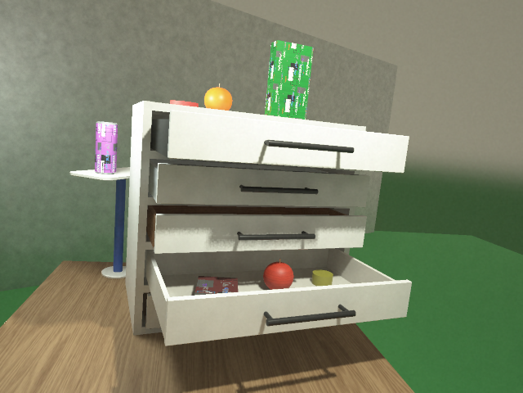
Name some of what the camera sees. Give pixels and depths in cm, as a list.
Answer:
- cylinder (322, 277): 88.2 cm

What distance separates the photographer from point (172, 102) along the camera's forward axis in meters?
0.944

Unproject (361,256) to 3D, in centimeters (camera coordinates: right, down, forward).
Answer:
(120.6, 72.4, 468.0)

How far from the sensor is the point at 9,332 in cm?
78.6

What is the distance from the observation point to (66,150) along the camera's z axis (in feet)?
9.902

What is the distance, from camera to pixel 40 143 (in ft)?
9.498

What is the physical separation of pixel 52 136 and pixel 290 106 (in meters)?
2.634

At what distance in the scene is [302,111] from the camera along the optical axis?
0.912 m

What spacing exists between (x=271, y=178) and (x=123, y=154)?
2802 millimetres

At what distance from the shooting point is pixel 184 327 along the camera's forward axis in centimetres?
59.8

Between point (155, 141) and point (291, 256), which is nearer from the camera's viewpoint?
point (155, 141)

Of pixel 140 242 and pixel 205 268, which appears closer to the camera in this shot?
pixel 140 242

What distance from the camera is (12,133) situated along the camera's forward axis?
2.772 m

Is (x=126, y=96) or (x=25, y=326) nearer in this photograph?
(x=25, y=326)

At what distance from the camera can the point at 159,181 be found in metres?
0.714

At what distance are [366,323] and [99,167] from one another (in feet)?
8.235

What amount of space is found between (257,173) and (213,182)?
91mm

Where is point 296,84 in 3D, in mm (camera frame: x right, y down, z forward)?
(80, -257, 894)
